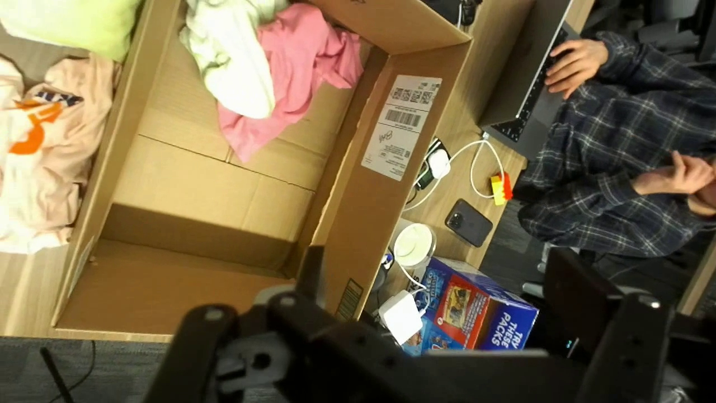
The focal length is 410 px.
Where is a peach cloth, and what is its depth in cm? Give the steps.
Position in the image: (53, 116)
Edges: (57, 64), (57, 245)
Size in the image = 245 - 64 = 181 px
Actual size ≈ 24.5 cm
Distance = focal length · actual size / size in the image = 410 · 24.5 / 181 = 55.5 cm
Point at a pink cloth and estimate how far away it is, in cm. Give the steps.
Position in the image: (311, 51)
Edges: (258, 39), (307, 109)
Size in the image = √((307 - 258)² + (109 - 39)²) = 85 px
Actual size ≈ 12.6 cm
Distance = focal length · actual size / size in the image = 410 · 12.6 / 85 = 60.8 cm
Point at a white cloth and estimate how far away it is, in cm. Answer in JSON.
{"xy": [217, 35], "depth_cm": 55.6}
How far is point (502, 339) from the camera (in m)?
0.90
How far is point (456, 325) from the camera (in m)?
0.84
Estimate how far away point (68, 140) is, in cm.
52.0
